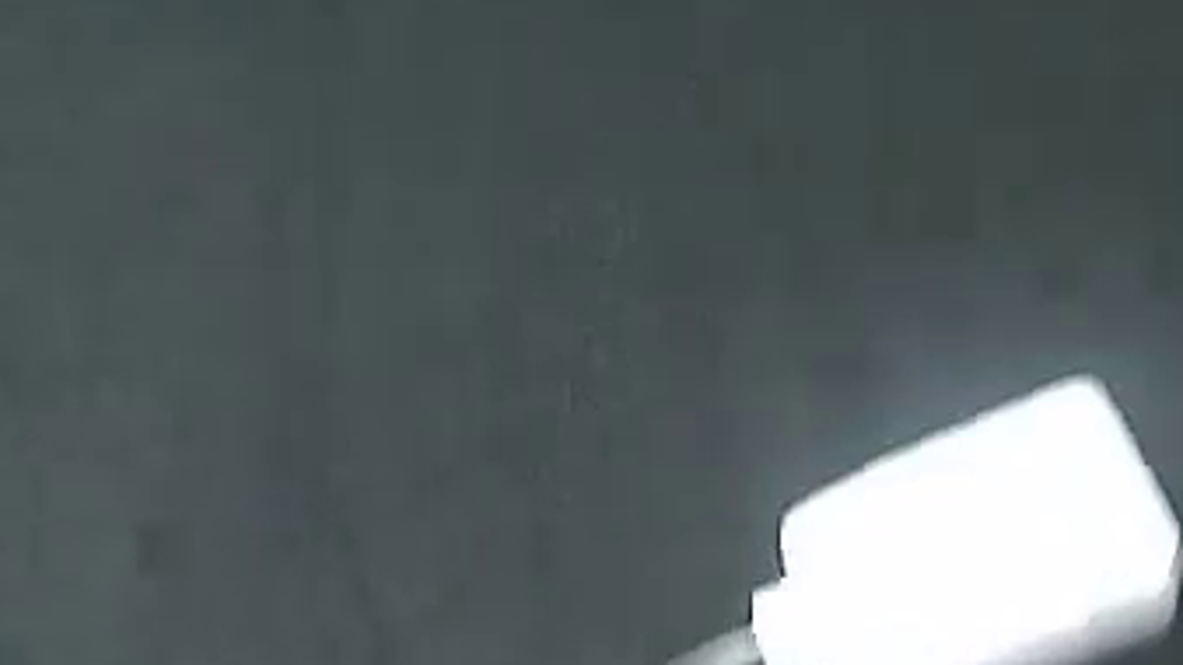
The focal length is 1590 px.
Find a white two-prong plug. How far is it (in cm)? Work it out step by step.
Position in the image: (981, 554)
Opposite edges: (760, 655), (1159, 486)
Apparent span = √((1159 - 760)² + (655 - 486)²) = 433 px
Actual span ≈ 5.7 cm
Distance = focal length × actual span / apparent span = 1590 × 5.7 / 433 = 20.9 cm
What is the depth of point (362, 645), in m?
0.240
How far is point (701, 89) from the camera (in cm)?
27.1
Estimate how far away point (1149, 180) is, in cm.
24.8
